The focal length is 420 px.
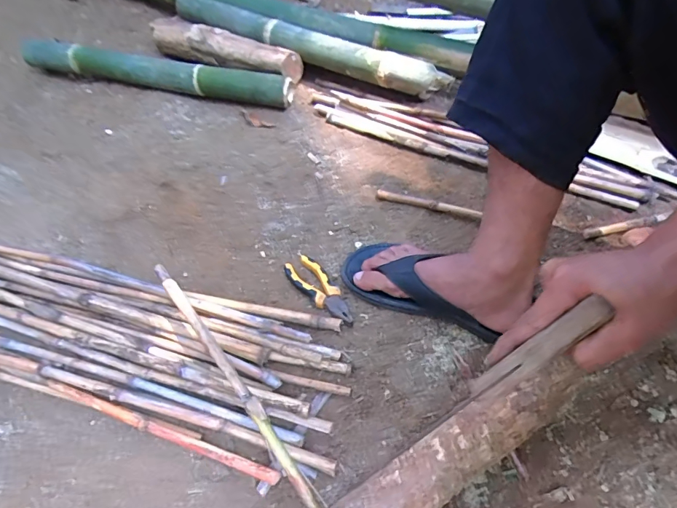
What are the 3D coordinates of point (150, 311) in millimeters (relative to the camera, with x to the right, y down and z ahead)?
(-267, 82, 595)

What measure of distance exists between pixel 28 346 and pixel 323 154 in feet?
1.870

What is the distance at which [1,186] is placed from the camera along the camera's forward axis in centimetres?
80.8

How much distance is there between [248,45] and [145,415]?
0.787 meters

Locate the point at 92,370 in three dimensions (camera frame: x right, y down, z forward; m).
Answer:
(-0.327, 0.154, 0.557)

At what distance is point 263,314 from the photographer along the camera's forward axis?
0.597m

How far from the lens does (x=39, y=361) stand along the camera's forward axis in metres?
0.562

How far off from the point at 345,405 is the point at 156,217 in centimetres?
47.4

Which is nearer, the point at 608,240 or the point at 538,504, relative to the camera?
the point at 538,504

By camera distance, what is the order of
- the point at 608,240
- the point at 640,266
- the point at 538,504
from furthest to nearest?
the point at 608,240, the point at 538,504, the point at 640,266

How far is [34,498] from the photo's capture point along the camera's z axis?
0.501m

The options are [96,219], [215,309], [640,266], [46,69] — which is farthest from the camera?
[46,69]

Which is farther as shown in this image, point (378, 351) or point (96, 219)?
point (96, 219)

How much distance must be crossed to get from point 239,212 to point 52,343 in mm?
342

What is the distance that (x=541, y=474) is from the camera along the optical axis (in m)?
0.488

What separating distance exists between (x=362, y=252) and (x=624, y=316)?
39.2cm

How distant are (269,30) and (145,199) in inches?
19.21

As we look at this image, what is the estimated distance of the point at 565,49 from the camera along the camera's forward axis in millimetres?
399

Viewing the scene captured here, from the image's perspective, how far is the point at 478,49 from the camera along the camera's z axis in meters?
0.485

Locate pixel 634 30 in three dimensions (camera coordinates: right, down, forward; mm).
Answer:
(265, -200, 376)

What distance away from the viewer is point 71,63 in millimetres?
995

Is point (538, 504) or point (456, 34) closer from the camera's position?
point (538, 504)

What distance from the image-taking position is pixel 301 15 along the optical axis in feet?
3.239
